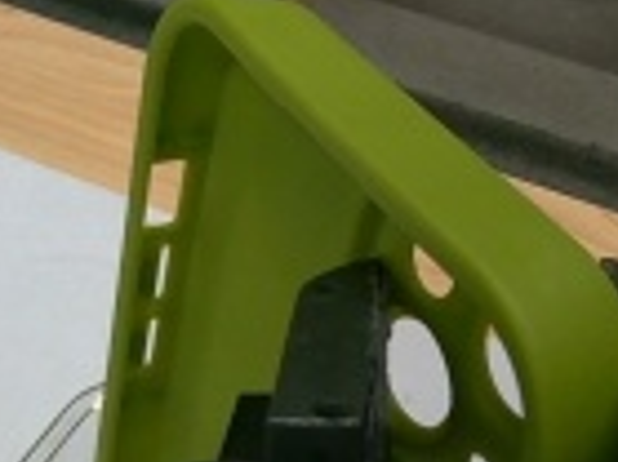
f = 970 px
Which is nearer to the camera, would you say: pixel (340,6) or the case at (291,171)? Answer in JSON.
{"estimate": "case at (291,171)"}
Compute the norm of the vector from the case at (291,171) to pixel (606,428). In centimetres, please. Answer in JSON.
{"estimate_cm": 6.6}
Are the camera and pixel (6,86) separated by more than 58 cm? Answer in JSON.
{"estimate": false}
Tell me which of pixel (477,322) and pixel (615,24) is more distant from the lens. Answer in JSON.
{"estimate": "pixel (615,24)"}
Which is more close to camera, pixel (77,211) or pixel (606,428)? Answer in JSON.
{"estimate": "pixel (606,428)"}
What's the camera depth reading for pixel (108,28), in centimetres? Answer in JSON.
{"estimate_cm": 153.4}
